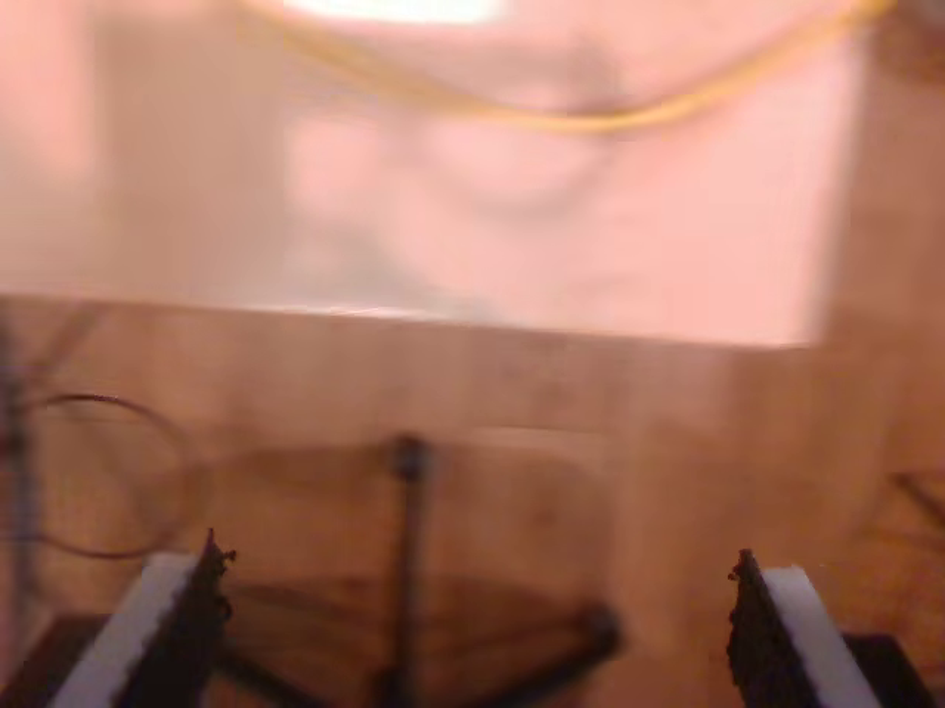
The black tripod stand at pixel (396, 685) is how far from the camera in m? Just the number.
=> 0.333
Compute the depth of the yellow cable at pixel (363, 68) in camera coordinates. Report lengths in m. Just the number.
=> 0.243
